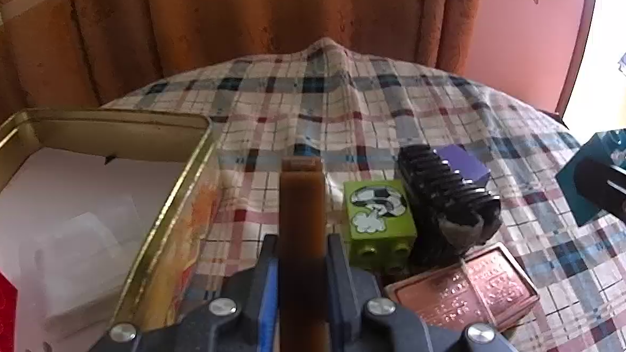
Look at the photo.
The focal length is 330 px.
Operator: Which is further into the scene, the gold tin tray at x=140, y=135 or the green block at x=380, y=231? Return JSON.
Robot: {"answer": "gold tin tray"}
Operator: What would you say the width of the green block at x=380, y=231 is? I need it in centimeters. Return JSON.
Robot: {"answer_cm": 3.3}
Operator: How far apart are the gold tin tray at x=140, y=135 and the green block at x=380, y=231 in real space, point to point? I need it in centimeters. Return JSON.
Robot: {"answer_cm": 16.5}
